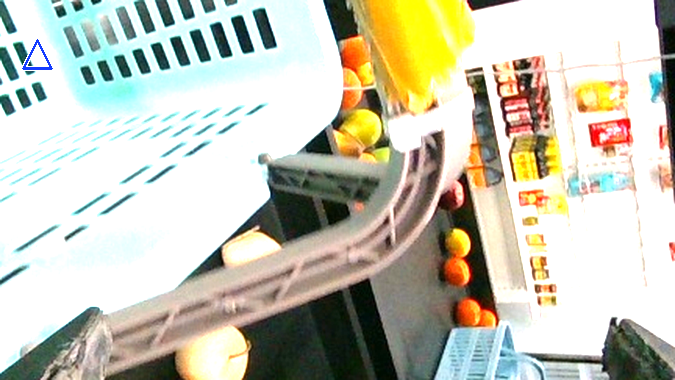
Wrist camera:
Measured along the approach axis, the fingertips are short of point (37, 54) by 325mm.
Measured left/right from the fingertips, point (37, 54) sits 181mm left.
